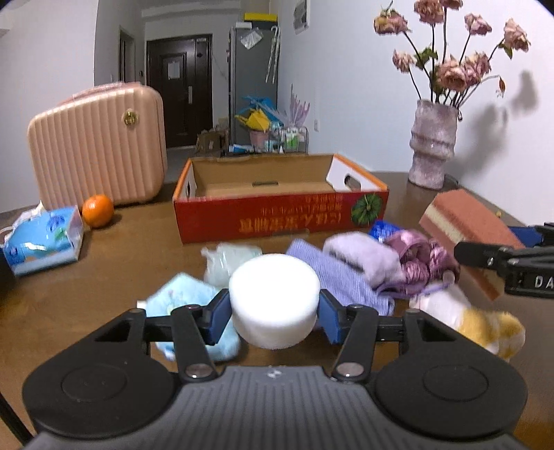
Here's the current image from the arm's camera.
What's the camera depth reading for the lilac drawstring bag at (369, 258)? Approximately 24.1 cm
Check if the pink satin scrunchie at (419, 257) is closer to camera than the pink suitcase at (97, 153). Yes
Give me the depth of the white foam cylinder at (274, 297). Approximately 13.7 cm
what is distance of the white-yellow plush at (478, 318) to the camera Approximately 16.4 cm
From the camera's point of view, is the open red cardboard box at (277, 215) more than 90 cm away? No
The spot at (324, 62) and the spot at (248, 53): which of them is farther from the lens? The spot at (248, 53)
